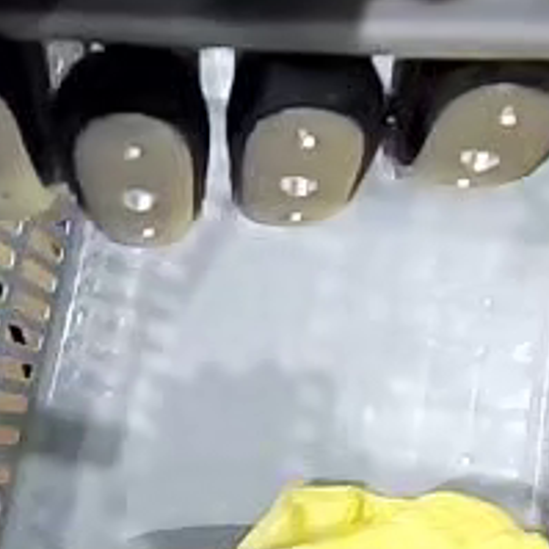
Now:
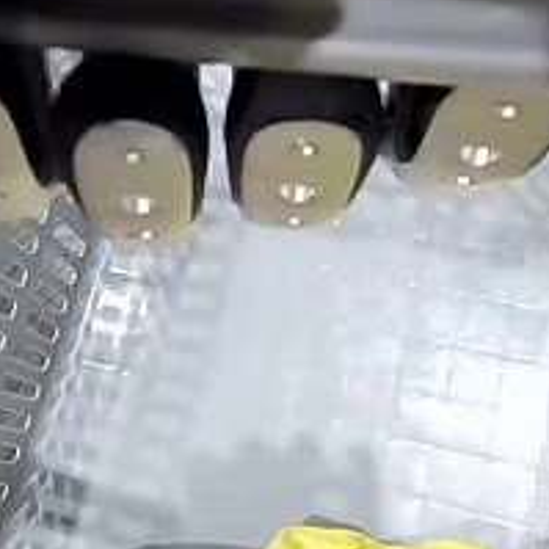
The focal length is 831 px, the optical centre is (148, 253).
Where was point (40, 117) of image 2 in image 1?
on the gripper
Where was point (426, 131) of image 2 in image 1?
on the gripper
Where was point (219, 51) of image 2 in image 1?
on the gripper
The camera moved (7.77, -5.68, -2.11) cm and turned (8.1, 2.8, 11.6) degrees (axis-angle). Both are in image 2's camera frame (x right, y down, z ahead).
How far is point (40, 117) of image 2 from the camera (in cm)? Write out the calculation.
Match in image 1: it moves with the camera, so can't triangulate
Estimated depth ≈ 8.2 cm
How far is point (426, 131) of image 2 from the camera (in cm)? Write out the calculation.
Match in image 1: it moves with the camera, so can't triangulate
Estimated depth ≈ 8.1 cm
